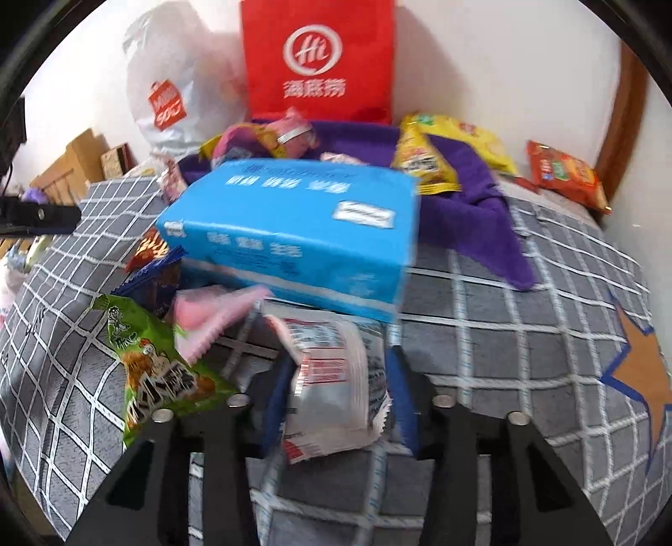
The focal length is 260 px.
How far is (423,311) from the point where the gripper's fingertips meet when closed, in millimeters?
58

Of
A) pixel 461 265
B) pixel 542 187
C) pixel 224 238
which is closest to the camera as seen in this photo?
pixel 224 238

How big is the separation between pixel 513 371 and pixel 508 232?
0.10m

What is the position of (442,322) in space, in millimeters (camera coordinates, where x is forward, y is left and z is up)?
(147, -61, -22)

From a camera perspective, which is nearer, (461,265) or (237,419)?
(237,419)

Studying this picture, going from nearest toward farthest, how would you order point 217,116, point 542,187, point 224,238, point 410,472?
point 410,472 < point 224,238 < point 542,187 < point 217,116

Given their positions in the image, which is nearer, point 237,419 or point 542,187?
point 237,419

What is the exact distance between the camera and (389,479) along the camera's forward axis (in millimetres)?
88

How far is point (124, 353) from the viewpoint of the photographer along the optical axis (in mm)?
81

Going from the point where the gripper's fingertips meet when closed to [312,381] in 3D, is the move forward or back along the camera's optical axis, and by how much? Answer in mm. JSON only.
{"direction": "back", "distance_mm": 37}

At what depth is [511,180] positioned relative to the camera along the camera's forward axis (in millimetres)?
303

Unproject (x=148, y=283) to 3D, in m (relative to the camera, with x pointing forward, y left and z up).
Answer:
(0.112, 0.105, 0.001)

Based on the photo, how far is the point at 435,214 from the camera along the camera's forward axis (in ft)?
0.58

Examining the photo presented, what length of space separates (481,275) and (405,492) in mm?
152

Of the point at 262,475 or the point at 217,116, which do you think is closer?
the point at 262,475

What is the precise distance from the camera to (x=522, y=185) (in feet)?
0.99

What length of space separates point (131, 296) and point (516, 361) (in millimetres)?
221

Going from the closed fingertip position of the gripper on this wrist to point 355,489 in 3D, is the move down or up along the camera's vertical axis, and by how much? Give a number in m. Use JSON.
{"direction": "down", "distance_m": 0.050}

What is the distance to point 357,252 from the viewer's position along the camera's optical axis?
0.357 feet

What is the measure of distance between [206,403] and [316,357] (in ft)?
0.21

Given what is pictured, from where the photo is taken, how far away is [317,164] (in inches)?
6.13

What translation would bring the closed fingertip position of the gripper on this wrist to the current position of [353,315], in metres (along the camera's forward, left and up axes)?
(0.017, -0.005, 0.020)

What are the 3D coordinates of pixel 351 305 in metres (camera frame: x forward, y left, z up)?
(0.139, -0.005, -0.010)

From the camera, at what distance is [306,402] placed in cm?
9.0

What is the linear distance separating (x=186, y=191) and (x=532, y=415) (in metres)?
0.26

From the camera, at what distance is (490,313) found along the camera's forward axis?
150 millimetres

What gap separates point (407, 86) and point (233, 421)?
0.50 meters
